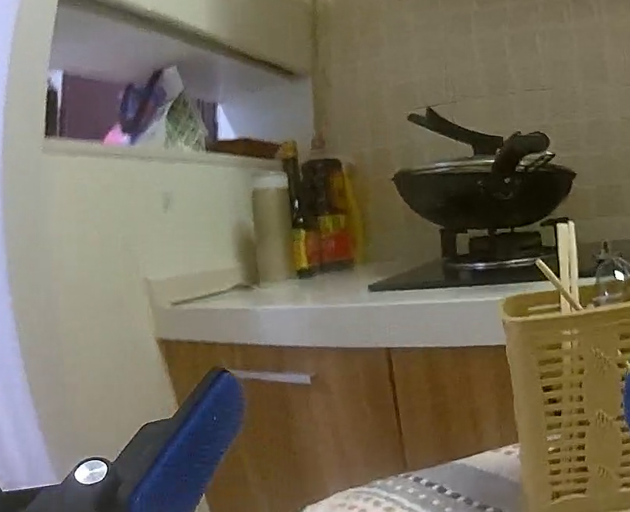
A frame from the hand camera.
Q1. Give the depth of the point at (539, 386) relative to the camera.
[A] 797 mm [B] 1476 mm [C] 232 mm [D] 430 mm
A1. C

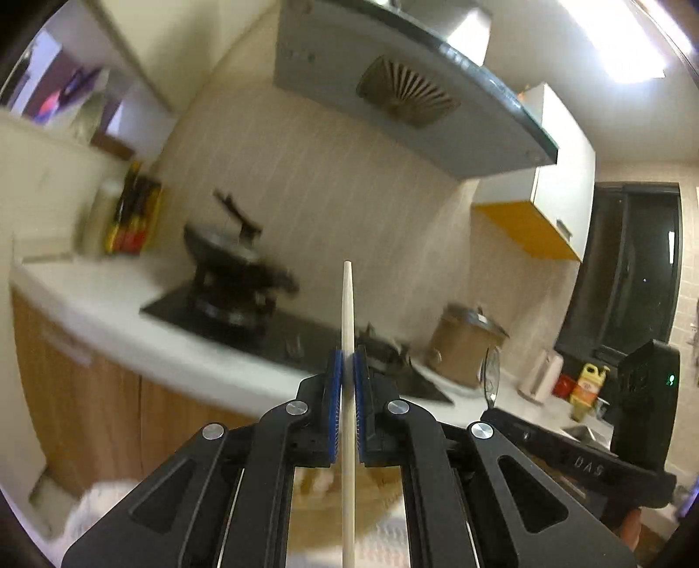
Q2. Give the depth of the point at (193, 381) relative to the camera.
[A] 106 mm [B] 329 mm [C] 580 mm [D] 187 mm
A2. B

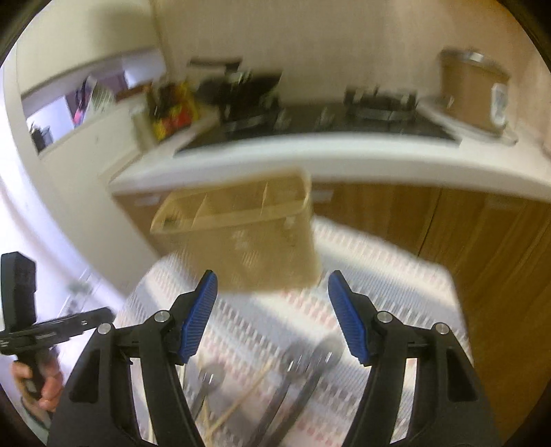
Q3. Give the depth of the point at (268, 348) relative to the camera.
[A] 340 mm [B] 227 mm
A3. B

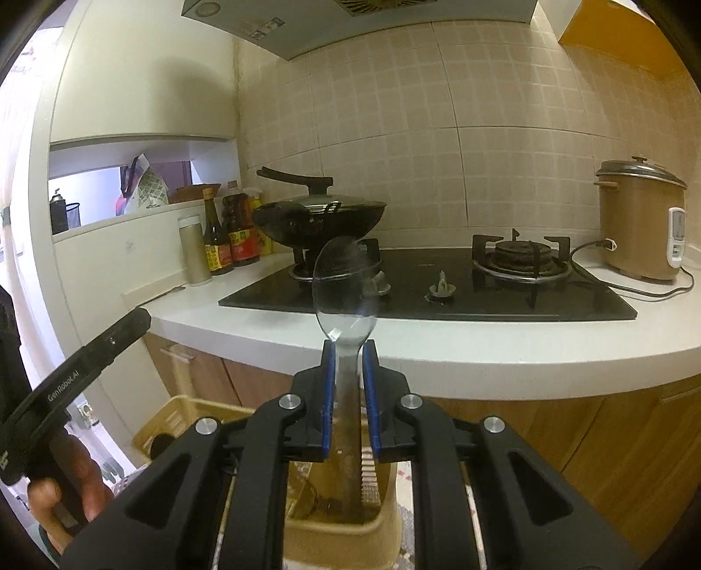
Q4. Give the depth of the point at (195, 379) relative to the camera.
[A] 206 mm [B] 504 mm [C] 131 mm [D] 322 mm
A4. B

